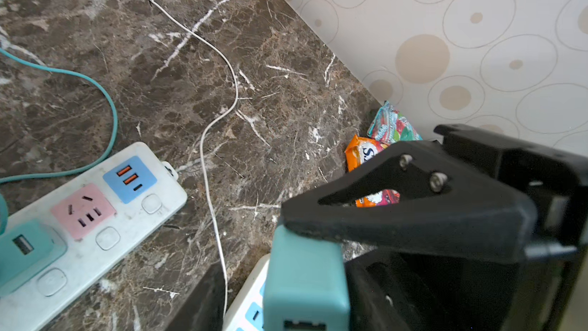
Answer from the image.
Q: Packing a shelf left to right in the order shown in the photo, does the teal charger near column 8, row 257 go in after or before the plug near column 305, row 297?
A: before
Q: If the robot turns its camera a little to the left, does the teal charger near column 8, row 257 move toward the middle of the view?
A: yes
Q: A robot ignoring depth compares the image sizes of the teal charger near column 8, row 257 and the plug near column 305, row 297. Would it overestimate or underestimate the true size of the plug near column 305, row 297 relative to the teal charger near column 8, row 257?
A: overestimate
Q: Would the lens need a shorter focus distance for the plug near column 305, row 297 than for the teal charger near column 8, row 257?
A: yes
